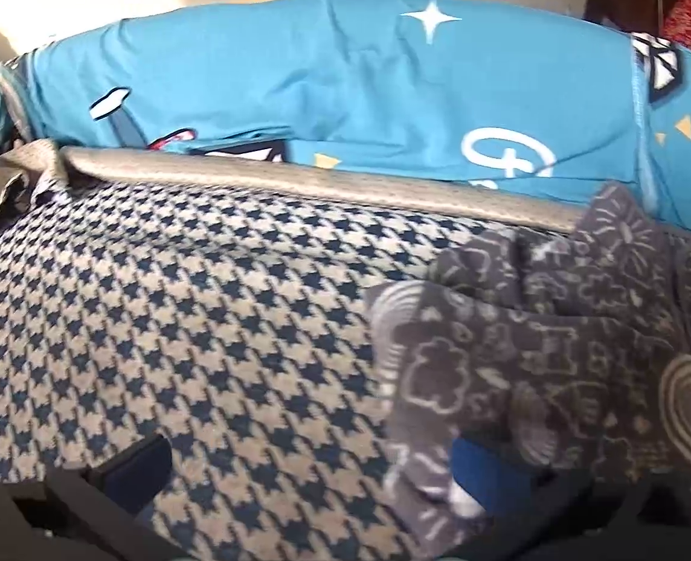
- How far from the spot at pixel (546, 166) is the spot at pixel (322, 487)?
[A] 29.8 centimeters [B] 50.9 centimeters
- A
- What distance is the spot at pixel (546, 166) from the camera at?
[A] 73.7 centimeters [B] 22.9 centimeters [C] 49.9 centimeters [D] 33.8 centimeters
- D
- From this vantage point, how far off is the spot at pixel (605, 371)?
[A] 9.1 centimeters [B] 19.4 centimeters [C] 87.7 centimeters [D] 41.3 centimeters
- B
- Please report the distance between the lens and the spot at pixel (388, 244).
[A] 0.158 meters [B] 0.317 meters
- B
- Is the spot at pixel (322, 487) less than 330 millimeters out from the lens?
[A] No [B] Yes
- B
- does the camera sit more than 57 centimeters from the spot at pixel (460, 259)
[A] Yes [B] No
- B
